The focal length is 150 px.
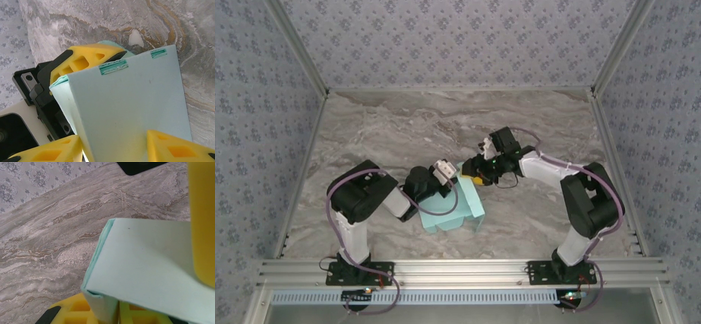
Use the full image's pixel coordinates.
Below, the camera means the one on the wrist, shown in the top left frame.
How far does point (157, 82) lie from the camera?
104mm

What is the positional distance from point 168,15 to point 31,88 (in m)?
0.142

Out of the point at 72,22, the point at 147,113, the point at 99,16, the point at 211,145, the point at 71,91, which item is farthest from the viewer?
the point at 72,22

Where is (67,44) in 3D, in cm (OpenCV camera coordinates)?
(-7.9, -7.2, 29.3)

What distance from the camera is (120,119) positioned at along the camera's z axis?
0.082 metres

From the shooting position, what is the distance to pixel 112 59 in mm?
104

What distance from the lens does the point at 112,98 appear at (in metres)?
0.080

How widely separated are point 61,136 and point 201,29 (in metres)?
0.141

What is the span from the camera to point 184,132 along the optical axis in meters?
0.126

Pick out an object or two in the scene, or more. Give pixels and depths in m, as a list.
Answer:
- top panel (133, 106): 0.089 m

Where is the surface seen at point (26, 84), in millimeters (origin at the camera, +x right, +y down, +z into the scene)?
(-78, 3, 141)

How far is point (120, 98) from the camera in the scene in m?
0.083

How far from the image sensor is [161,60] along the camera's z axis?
0.109 metres

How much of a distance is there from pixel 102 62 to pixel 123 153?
0.061 metres

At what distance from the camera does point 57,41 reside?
13.17 inches

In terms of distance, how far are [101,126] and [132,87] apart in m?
0.030

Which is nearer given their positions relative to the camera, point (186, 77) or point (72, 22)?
point (186, 77)

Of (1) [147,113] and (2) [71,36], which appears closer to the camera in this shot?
(1) [147,113]
